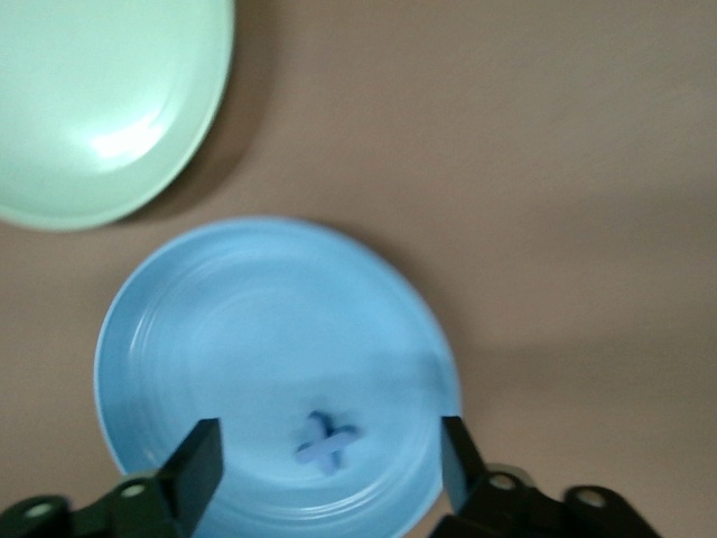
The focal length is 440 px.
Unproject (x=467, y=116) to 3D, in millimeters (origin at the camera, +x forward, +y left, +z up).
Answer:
(210, -52, 75)

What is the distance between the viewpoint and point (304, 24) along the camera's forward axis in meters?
0.216

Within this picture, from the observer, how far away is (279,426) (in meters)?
0.241

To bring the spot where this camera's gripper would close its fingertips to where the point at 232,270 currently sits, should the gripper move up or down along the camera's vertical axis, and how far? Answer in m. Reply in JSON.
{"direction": "up", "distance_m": 0.060}

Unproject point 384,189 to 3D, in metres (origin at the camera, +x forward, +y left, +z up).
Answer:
(0.223, -0.012, 0.041)

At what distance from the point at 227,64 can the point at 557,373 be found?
227 mm

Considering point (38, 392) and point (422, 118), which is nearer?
point (422, 118)

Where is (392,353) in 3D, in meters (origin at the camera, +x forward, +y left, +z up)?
(0.223, -0.016, -0.043)

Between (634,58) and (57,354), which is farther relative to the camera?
(57,354)

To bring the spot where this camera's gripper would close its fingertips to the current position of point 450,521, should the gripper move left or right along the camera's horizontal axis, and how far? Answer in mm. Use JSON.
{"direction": "right", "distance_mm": 29}

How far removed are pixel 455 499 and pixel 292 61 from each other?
0.678 feet

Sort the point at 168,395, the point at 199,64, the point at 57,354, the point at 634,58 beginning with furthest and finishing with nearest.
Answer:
the point at 57,354
the point at 168,395
the point at 199,64
the point at 634,58

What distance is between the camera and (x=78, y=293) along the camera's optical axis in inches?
10.28

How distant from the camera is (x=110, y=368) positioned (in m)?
0.241

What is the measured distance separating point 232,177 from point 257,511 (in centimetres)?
18.9

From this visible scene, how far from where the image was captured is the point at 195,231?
0.218 m

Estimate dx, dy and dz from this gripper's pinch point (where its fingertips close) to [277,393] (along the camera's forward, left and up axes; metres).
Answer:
(0.075, 0.035, -0.008)

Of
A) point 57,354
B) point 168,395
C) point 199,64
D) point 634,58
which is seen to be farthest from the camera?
point 57,354

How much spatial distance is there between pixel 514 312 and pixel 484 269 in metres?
0.027

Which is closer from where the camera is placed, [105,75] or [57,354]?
[105,75]

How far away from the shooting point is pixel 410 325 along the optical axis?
219 mm

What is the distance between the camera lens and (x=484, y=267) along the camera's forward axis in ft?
0.726

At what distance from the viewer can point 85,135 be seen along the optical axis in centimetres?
23.8

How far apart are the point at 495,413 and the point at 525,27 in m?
0.193

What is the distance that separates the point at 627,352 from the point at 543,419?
55mm

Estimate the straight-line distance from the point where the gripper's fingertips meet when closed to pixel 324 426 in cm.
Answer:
7.5

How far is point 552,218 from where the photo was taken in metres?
0.212
